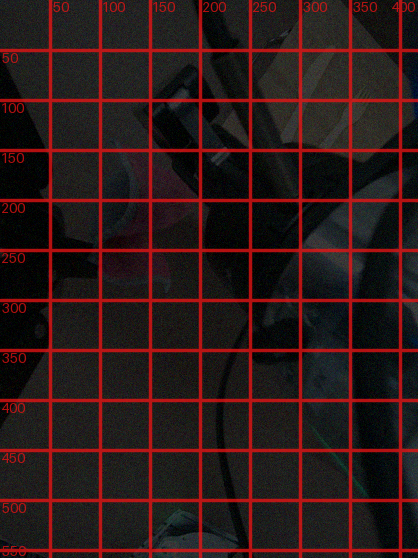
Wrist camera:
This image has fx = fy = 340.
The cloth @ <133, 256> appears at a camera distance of 17.6 cm.
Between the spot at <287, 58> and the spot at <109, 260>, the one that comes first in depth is the spot at <109, 260>.
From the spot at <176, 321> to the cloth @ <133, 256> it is 41.5 cm.
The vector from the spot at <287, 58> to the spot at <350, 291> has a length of 49.2 cm.
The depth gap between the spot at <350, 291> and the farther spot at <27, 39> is 34.0 cm.
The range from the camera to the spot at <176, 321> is 58.3 cm.
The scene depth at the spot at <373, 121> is 50.5 cm.
